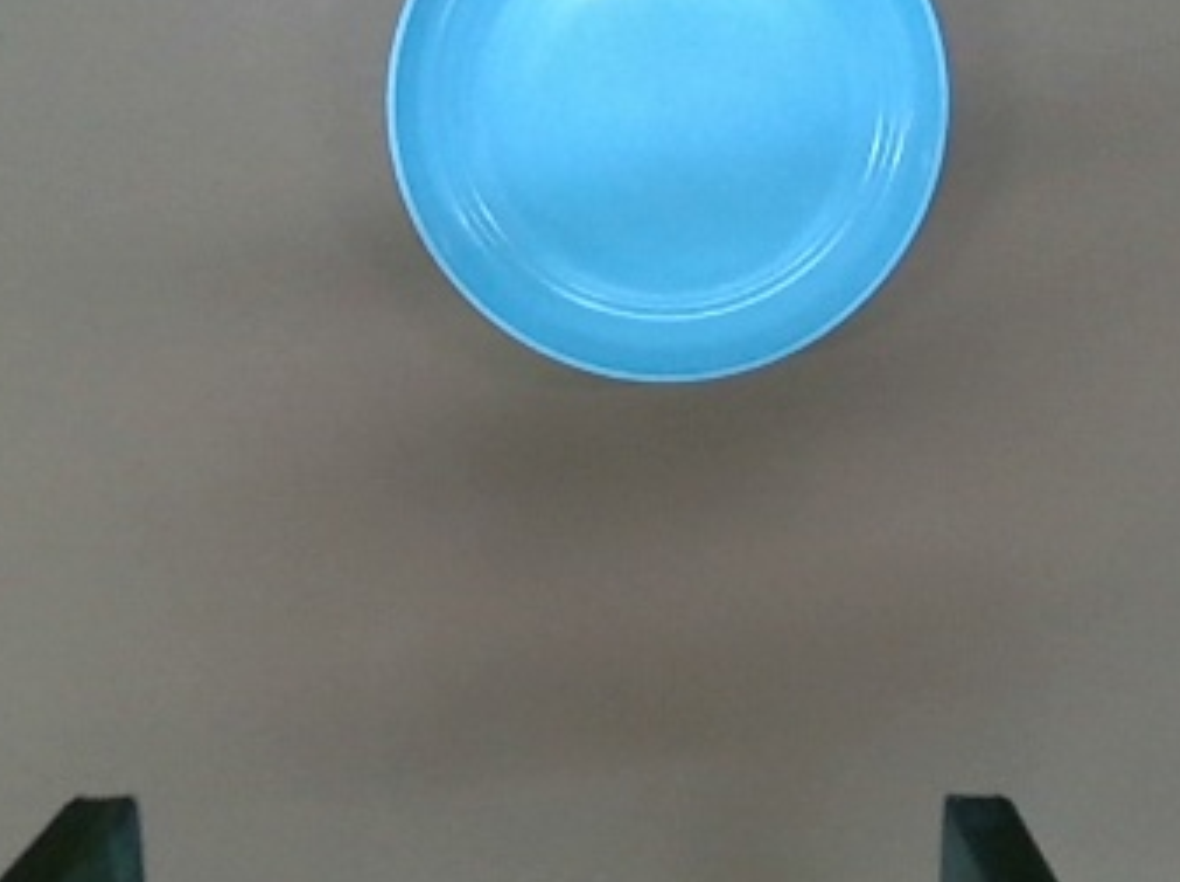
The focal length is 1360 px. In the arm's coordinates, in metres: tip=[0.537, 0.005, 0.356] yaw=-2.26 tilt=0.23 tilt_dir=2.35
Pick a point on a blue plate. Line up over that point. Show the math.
Blue plate: pixel (670, 71)
Spot straight below the gripper: (625, 179)
Offset right in the picture ≈ 0.017 m
Offset up in the picture ≈ 0.040 m
Picture right, in the arm's axes = (cos(yaw), sin(yaw)) = (cos(-2.26), sin(-2.26)) = (-0.636, -0.772)
Picture up, in the arm's axes = (-sin(yaw), cos(yaw)) = (0.772, -0.636)
Move = offset right × picture right + offset up × picture up = 0.017 × (-0.636, -0.772) + 0.040 × (0.772, -0.636) = (0.020, -0.039) m
Target = tip + move = (0.537, 0.005) + (0.020, -0.039) = (0.557, -0.034) m
Length of the move = √(0.020² + (-0.039)²) = 0.044 m
Lined up before moving (within 0.02 m)? 0.044 ≥ 0.02, so no
